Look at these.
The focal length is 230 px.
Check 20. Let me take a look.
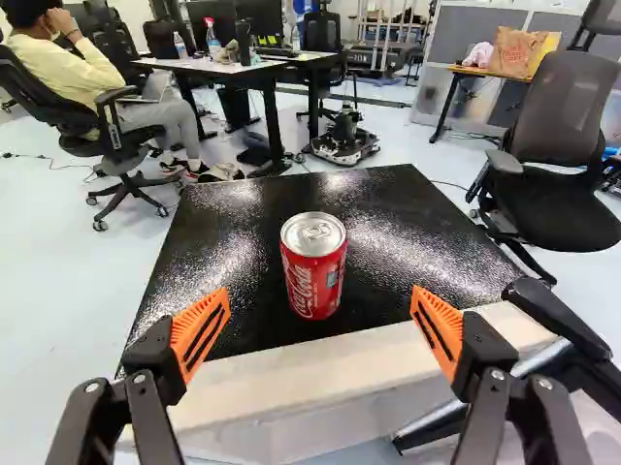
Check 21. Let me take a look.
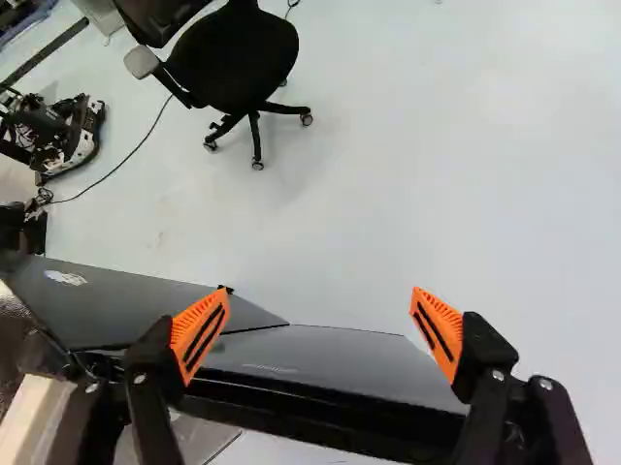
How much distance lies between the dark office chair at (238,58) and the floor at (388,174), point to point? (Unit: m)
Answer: Around 0.799 m.
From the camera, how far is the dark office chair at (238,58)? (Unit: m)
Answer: Around 0.898 m.
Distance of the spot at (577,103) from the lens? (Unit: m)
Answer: Around 1.030 m.
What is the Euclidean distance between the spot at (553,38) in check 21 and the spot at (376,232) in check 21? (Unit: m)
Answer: Around 1.450 m.
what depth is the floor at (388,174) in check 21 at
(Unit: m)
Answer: Around 1.128 m.
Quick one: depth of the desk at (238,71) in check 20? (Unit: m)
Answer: Around 1.397 m.
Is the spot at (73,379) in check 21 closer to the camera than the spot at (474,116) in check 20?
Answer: Yep.
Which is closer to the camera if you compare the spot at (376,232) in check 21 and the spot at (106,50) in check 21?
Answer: The spot at (376,232) in check 21.
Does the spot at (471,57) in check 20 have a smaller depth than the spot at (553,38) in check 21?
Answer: Nope.
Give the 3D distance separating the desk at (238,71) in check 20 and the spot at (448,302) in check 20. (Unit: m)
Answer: Around 1.714 m.
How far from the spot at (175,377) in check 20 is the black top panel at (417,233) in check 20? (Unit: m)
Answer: Around 0.324 m.
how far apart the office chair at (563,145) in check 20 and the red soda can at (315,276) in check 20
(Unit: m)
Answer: Around 1.488 m.
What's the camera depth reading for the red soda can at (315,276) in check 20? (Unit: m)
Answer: Around 0.191 m.
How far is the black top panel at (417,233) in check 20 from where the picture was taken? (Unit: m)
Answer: Around 0.341 m.
